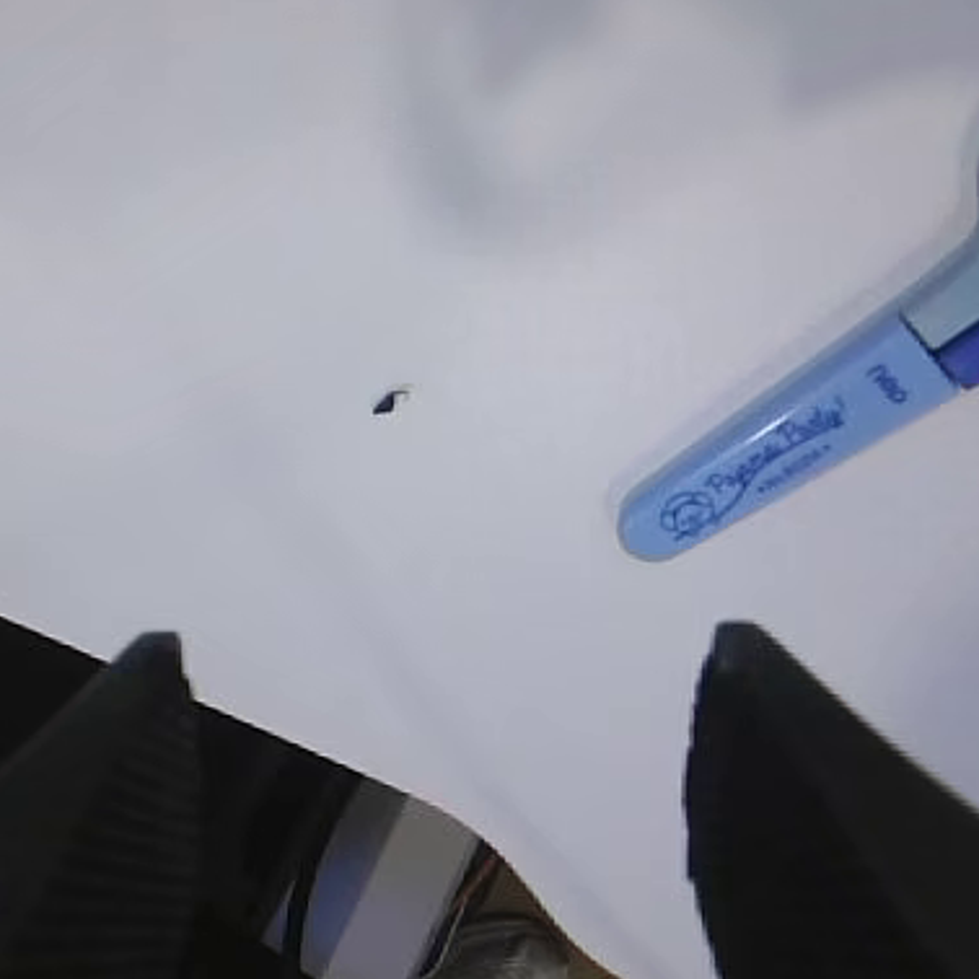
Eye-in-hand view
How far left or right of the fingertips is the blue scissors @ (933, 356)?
right 8.9 cm
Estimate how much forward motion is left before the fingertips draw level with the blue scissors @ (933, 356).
approximately 10.4 cm
